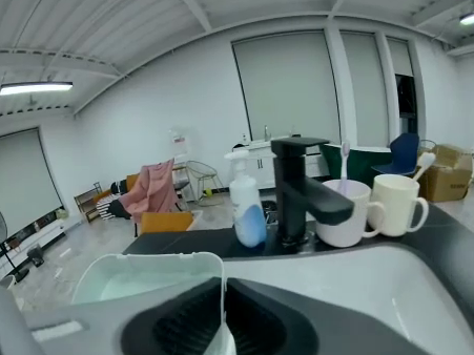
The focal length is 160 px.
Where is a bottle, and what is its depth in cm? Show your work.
Pixel: (248, 212)
Endpoints: (234, 152), (254, 246)
Size in pixels = sqrt((254 - 234)^2 + (246 - 152)^2) = 96 px
True size: about 16.2 cm
Depth = focal length * true size / size in pixels = 160 * 16.2 / 96 = 27.0 cm
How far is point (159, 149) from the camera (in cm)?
285.9
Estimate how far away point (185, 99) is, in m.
2.423
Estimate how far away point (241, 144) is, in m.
2.329
